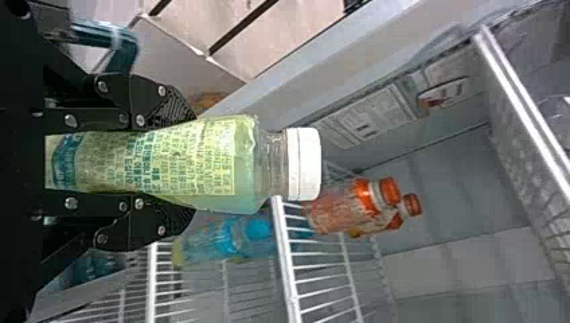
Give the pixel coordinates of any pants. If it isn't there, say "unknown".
unknown
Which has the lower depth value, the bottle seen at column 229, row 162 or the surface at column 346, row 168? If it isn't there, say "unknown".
The bottle seen at column 229, row 162
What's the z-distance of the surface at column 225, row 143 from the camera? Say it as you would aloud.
Fourteen centimetres
